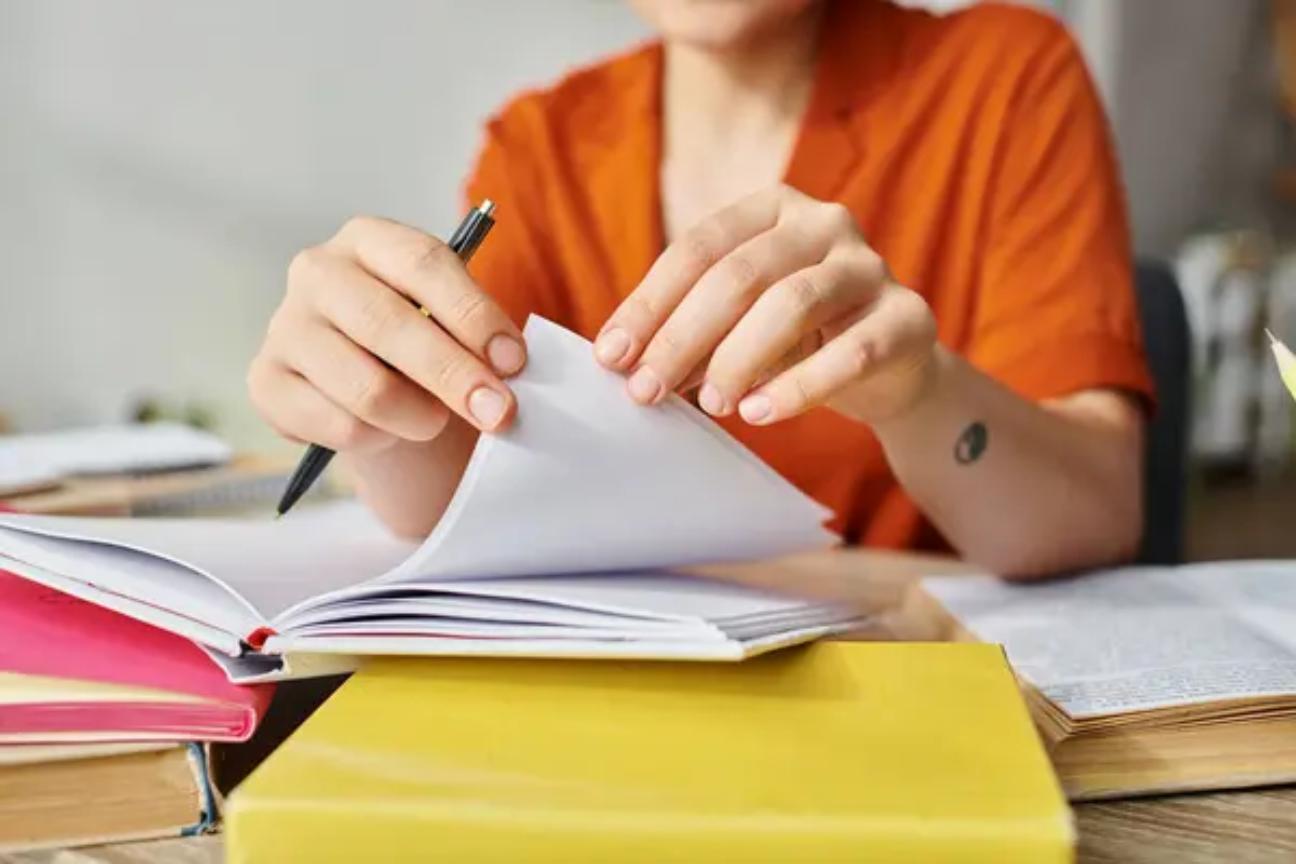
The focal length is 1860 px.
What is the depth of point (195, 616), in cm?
57.7
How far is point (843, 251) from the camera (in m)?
0.653
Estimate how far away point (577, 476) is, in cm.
60.9
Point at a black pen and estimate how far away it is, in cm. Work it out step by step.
Location: (325, 454)
Edge pixels: (279, 515), (493, 201)
Size in the image = sqrt((493 - 279)**2 + (515 - 201)**2) = 380 px
Physical size ~ 13.5 cm
Distance = focal length * physical size / size in the image = 1860 * 13.5 / 380 = 66.1 cm
